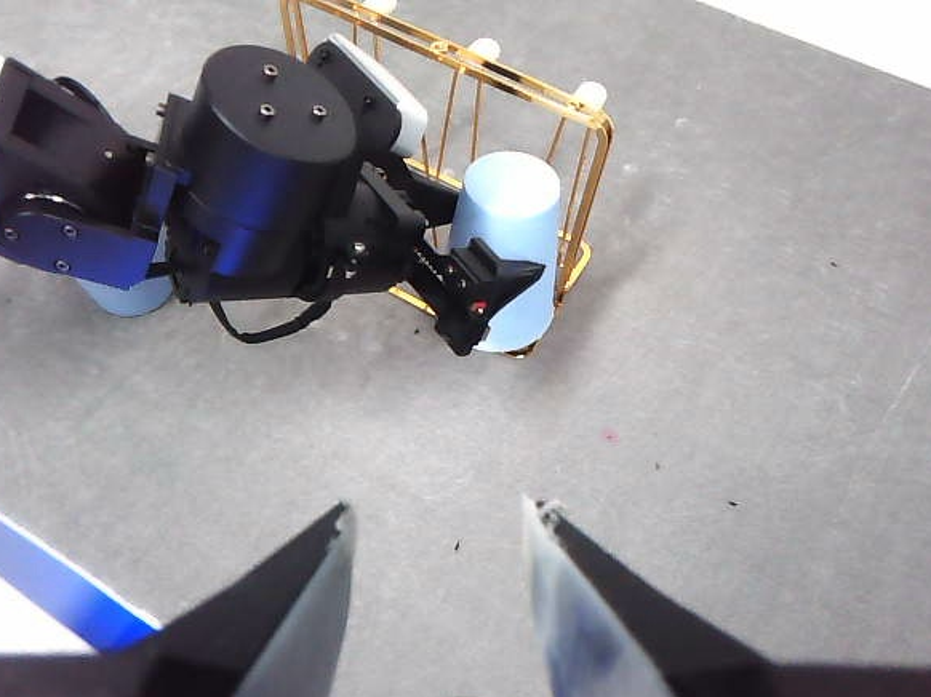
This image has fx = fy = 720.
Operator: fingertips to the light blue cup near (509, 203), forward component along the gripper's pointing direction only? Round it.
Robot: 29 cm
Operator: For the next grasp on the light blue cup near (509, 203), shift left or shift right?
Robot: Right
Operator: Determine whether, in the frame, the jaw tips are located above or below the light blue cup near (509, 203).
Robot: Below
